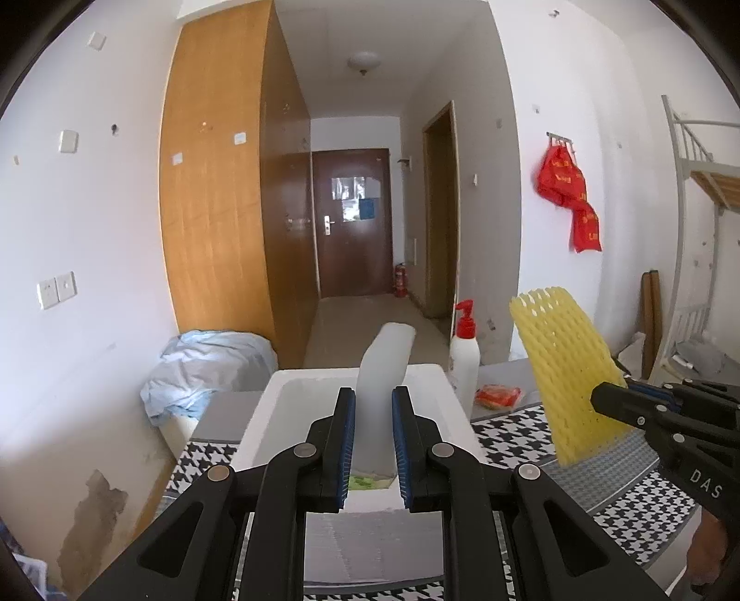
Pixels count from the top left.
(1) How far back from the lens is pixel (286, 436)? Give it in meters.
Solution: 0.238 meters
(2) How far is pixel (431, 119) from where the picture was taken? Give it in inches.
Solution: 83.3 inches
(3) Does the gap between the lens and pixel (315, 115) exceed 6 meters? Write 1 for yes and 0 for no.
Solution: 0
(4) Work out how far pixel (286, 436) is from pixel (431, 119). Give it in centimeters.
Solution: 280.3 centimeters
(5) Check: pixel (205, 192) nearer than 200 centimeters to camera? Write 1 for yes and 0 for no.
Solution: 1
